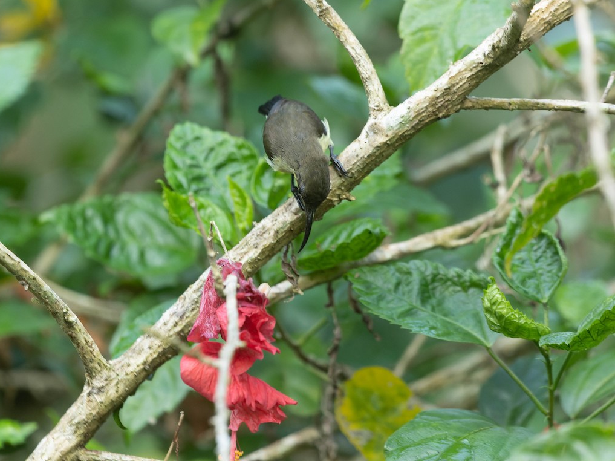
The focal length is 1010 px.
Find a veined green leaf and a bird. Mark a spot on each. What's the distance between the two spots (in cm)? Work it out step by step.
Veined green leaf: at (129, 235), depth ≈ 50.7 cm
Bird: at (299, 152), depth ≈ 47.1 cm
Gap across the image ≈ 9.2 cm
Depth gap = 50.7 − 47.1 = 3.6 cm
Straight-line distance = √(gap across the image² + depth gap²) = √(9.2² + 3.6²) = 9.9 cm
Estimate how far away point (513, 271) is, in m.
0.423
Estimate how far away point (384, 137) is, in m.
0.389
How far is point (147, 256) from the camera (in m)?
0.507
